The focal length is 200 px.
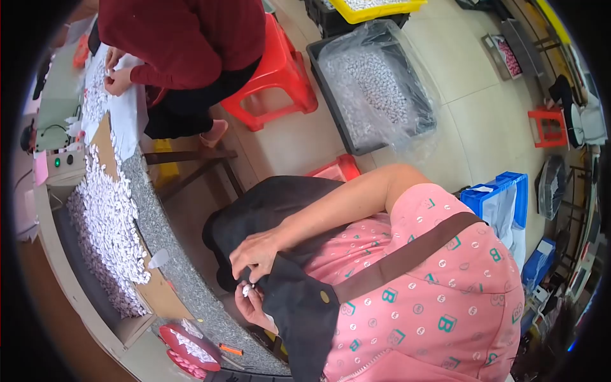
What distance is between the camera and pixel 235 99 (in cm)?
57.2

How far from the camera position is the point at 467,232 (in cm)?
14.0

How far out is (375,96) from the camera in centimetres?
90.2

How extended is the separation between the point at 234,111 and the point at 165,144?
0.72 m

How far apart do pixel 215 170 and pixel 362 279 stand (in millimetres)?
1055

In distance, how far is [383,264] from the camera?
17.1 centimetres

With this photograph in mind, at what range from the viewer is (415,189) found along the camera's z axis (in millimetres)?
221

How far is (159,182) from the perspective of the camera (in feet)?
3.11

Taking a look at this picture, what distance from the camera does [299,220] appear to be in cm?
30.5

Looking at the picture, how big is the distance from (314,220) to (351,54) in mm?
892

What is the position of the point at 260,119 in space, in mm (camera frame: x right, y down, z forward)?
(-254, -331, 869)

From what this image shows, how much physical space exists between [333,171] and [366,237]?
26.1cm

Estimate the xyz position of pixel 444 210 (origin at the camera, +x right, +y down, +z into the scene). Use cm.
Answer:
(14.1, 2.3, 17.7)

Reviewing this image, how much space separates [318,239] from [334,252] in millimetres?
34

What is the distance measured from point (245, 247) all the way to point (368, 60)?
98.6 cm

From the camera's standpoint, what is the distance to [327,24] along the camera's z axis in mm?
661

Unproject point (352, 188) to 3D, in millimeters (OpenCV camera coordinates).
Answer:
(58, -1, 293)

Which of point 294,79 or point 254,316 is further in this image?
point 294,79

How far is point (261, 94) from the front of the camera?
931mm
